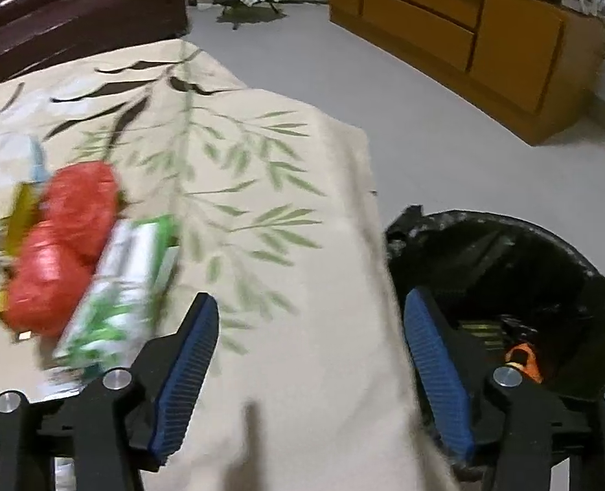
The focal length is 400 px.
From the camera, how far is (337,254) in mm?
197

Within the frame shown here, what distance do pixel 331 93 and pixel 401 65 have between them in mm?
417

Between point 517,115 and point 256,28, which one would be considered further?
point 256,28

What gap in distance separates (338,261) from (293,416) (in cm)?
7.9

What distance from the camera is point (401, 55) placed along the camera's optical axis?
5.202 feet

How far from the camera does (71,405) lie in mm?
72

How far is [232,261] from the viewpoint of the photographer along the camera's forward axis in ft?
0.634

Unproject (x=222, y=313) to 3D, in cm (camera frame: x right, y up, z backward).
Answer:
(-3.6, -3.1, -17.7)

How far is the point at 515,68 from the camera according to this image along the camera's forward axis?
3.618ft

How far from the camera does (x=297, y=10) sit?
2.089 meters

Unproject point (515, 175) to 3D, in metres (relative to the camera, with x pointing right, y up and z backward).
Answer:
(0.672, 0.207, -1.115)

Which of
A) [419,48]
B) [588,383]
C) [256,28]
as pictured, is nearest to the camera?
[588,383]

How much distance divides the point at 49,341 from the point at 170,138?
0.531 feet

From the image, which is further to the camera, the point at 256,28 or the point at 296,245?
the point at 256,28

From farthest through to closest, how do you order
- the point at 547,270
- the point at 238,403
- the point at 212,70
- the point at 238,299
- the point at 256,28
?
the point at 256,28
the point at 212,70
the point at 547,270
the point at 238,299
the point at 238,403

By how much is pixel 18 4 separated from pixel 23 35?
40.4cm

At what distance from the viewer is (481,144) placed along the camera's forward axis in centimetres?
121.3

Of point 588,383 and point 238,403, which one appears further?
point 588,383

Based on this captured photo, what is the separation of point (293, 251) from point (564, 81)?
4.403ft

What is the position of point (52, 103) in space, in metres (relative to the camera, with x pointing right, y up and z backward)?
(-0.263, 0.140, -0.336)

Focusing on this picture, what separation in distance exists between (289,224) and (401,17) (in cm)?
163.4

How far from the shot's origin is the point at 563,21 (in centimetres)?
84.8

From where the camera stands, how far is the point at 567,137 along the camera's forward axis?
1.249 m
